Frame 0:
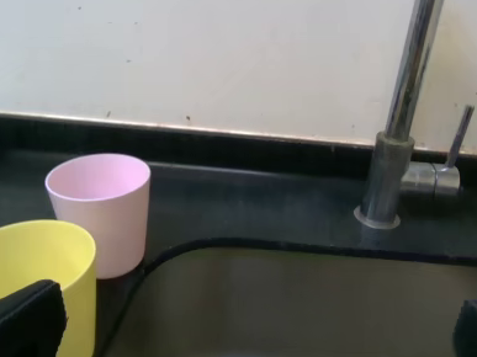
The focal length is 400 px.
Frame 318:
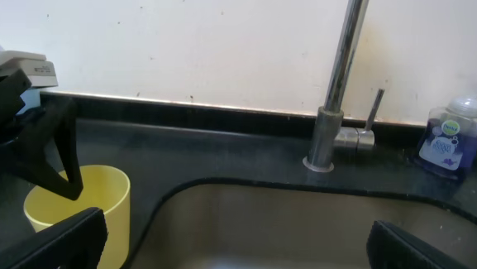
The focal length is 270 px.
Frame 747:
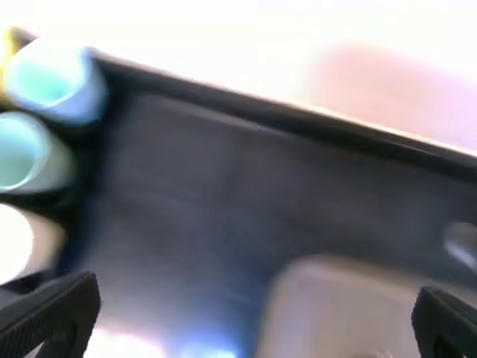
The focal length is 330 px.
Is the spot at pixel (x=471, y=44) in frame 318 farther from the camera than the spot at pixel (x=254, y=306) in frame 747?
yes

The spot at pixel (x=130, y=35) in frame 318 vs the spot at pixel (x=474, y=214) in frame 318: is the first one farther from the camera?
yes

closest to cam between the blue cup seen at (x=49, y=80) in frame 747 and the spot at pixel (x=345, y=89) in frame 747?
the blue cup seen at (x=49, y=80) in frame 747

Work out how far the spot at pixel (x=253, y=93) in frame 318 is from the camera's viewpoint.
0.450 metres

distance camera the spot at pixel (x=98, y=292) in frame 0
0.298 metres

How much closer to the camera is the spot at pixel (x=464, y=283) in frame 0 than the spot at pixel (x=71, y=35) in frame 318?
0.062 metres

